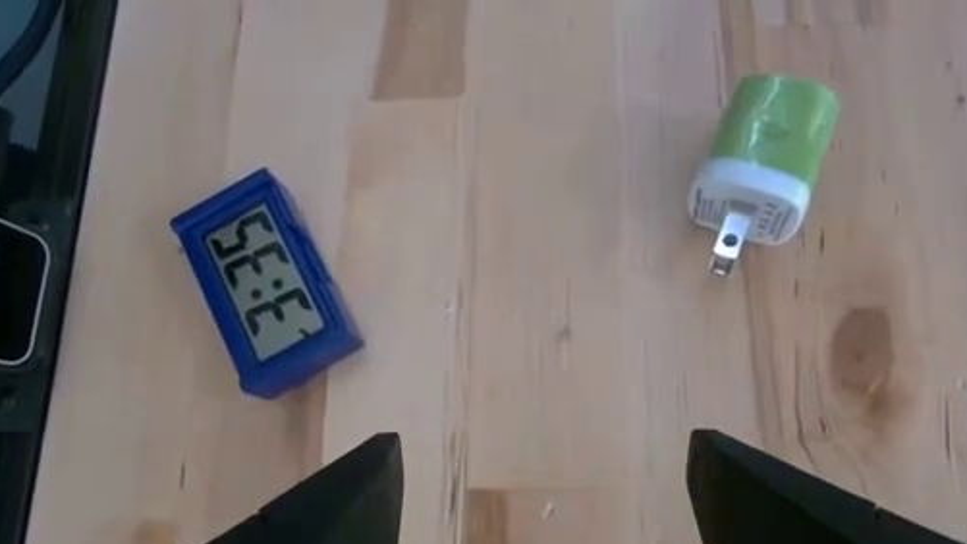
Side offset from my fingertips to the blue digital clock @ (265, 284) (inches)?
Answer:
3.2 inches left
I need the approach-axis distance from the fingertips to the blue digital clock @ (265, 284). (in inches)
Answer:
3.4 inches
